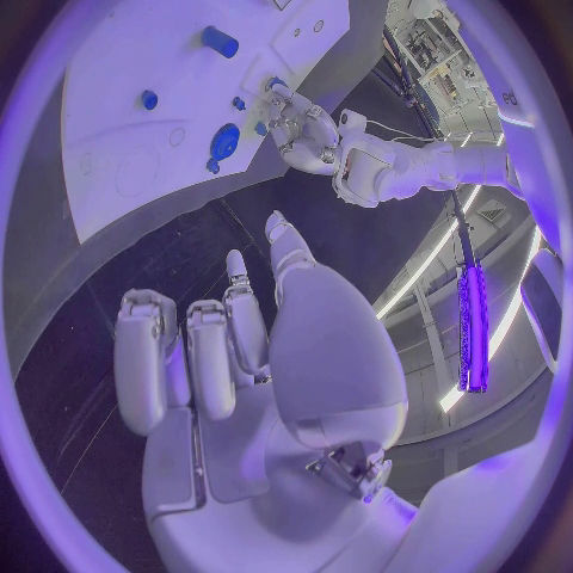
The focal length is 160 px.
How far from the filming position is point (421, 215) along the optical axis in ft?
3.179

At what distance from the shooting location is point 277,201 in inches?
38.21

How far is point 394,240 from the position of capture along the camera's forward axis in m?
1.043

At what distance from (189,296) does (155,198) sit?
571mm

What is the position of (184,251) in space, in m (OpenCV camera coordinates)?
(-0.453, -0.132, 0.671)

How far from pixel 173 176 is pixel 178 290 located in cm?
57.6

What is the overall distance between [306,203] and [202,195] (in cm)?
79.6

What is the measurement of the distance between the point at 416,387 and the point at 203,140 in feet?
10.214

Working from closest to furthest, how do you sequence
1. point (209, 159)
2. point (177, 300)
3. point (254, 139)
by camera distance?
point (209, 159)
point (254, 139)
point (177, 300)

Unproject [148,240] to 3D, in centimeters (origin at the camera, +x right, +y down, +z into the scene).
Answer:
(-58.1, -16.1, 55.6)

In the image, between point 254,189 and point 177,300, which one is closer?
point 177,300

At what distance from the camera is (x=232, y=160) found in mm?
308

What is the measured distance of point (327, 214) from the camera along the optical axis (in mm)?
1013

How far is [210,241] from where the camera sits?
75.7 centimetres

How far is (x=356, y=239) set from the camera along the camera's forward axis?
105.7 cm

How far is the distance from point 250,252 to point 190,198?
589 millimetres

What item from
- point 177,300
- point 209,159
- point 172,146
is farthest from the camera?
point 177,300

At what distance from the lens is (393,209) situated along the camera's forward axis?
97.0 centimetres

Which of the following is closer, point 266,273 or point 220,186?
point 220,186

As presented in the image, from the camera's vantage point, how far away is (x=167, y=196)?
0.217 metres

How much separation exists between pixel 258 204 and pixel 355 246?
0.704 meters

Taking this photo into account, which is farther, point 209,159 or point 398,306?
point 398,306

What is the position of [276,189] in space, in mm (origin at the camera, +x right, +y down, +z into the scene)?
(-29, -493, 951)
